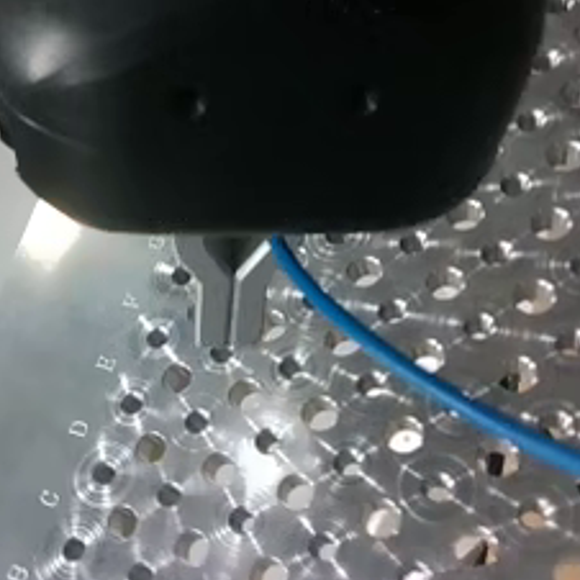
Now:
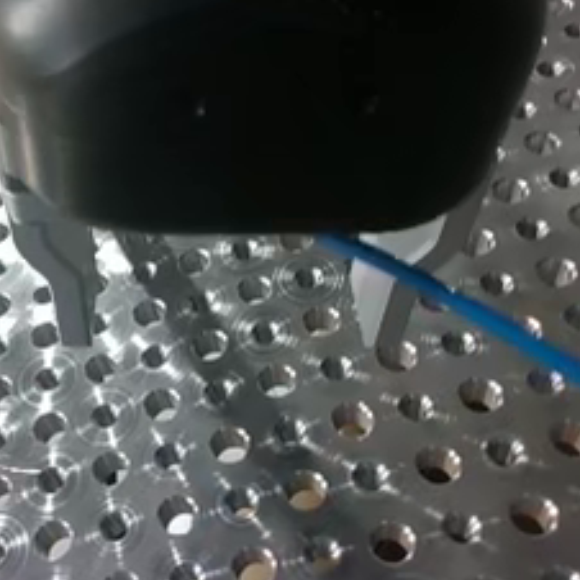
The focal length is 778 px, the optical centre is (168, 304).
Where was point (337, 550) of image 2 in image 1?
out of view
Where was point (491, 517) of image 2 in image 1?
out of view
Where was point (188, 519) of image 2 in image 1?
out of view
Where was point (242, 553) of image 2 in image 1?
out of view
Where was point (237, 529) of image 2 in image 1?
out of view
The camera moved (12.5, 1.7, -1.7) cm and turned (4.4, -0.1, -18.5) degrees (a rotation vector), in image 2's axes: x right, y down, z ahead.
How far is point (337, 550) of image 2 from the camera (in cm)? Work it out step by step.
In image 1: out of view, so can't triangulate
Depth by eye ≈ 16.0 cm
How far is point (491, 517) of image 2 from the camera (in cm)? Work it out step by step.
In image 1: out of view, so can't triangulate
Depth by eye ≈ 15.8 cm
